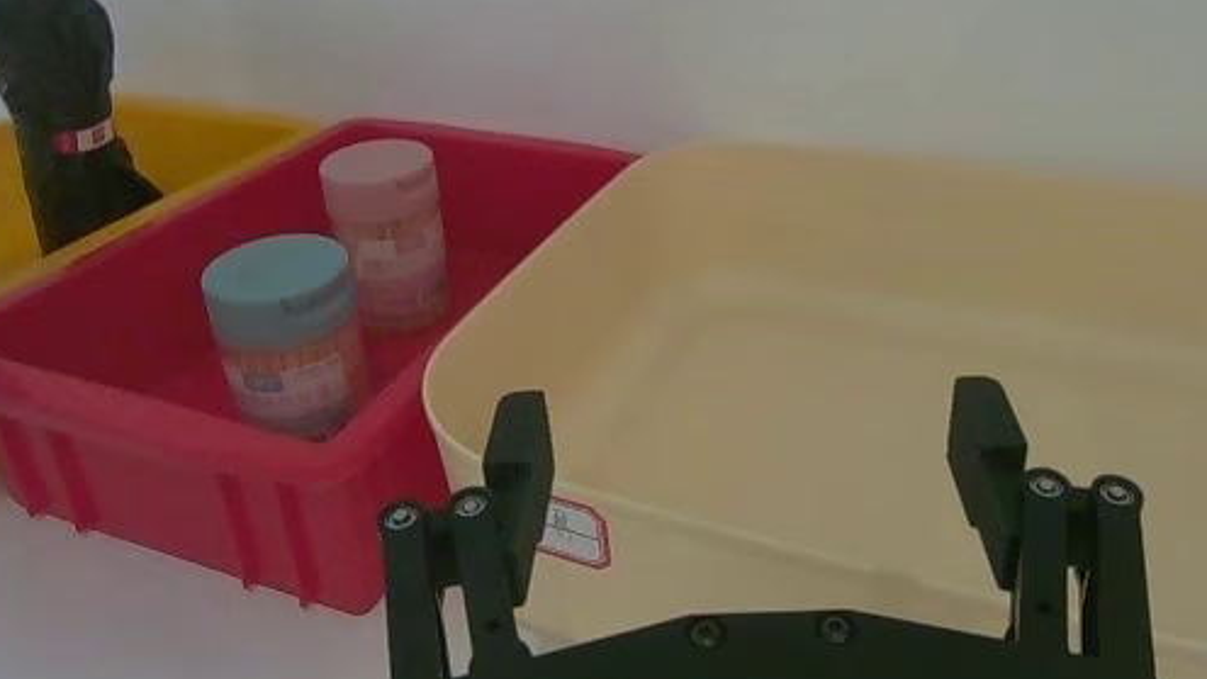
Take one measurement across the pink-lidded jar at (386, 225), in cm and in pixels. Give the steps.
Physical span ≈ 8.7 cm
Edges: (373, 143), (404, 330)
Apparent span = √((404 − 373)² + (330 − 143)²) = 190 px
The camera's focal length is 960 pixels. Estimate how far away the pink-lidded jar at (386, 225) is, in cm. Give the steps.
Depth = focal length × physical span / apparent span = 960 × 8.7 / 190 = 44.0 cm
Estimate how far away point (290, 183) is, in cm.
46.7
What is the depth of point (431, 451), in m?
0.31
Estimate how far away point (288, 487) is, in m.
0.28
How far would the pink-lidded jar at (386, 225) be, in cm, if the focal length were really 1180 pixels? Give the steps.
Depth = focal length × physical span / apparent span = 1180 × 8.7 / 190 = 54.0 cm
